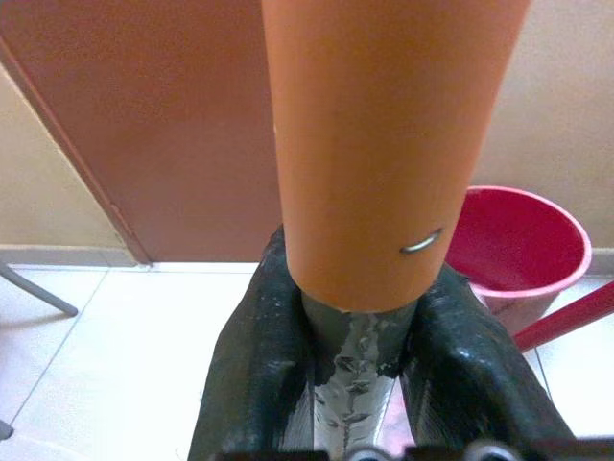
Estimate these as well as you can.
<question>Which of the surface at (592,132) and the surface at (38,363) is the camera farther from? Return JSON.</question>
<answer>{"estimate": "surface at (38,363)"}</answer>
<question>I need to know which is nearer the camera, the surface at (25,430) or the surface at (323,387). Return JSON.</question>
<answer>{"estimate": "surface at (323,387)"}</answer>
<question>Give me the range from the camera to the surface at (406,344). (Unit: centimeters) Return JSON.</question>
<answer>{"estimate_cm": 7.2}</answer>
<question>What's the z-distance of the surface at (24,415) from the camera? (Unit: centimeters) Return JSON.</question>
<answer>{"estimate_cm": 84.6}</answer>
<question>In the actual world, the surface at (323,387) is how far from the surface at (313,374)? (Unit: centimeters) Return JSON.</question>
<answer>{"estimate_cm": 0.9}</answer>
